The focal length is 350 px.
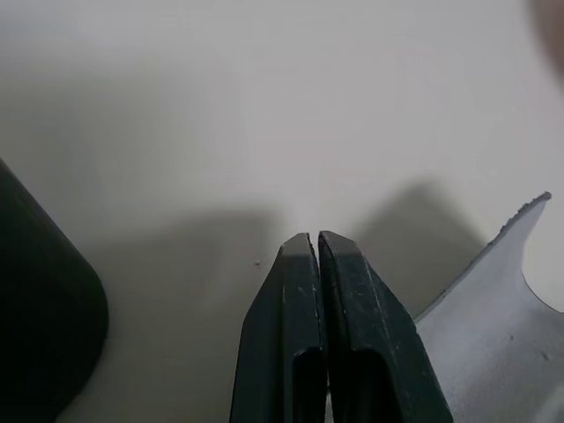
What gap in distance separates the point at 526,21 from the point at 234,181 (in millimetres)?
197

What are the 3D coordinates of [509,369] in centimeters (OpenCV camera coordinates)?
(7.4, 5.1, 11.3)

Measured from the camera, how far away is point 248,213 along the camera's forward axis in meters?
0.125

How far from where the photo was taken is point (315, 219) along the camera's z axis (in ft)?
0.426

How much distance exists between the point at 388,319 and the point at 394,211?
8.1cm

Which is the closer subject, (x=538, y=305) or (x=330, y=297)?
(x=330, y=297)

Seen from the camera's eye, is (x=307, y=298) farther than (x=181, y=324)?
No

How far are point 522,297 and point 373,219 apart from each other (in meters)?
0.060

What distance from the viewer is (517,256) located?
135mm

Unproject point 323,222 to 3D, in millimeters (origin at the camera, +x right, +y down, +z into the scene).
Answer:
(15, 3, 130)

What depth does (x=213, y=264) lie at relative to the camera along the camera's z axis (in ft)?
0.382

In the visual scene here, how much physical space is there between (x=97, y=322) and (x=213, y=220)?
0.047 metres

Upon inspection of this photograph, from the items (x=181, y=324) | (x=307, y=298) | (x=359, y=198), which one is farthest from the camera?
(x=359, y=198)

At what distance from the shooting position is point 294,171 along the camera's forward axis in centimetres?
13.5

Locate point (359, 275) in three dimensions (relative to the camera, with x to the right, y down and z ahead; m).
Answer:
(0.016, 0.013, 0.071)

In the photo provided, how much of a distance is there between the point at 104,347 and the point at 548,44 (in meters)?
0.258

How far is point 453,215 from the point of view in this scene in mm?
141

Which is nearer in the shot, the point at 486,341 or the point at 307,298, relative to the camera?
the point at 307,298

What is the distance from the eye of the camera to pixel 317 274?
0.250 ft

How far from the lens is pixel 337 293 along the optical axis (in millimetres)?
67

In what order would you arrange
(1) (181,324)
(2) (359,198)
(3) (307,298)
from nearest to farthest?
(3) (307,298)
(1) (181,324)
(2) (359,198)

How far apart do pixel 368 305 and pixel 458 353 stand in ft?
0.228

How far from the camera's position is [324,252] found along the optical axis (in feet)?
0.270
